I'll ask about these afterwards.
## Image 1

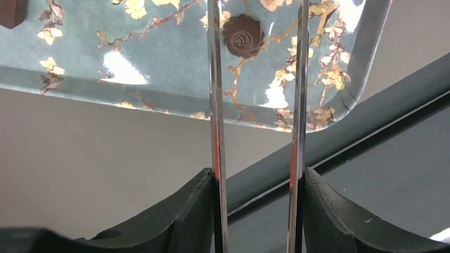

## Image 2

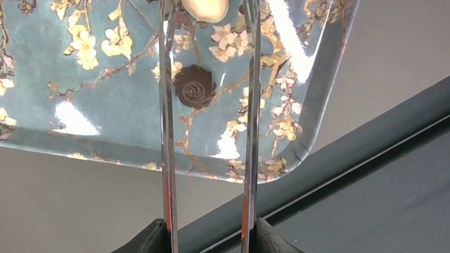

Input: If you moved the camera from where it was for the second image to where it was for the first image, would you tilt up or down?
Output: down
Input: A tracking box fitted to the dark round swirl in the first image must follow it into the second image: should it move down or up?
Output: down
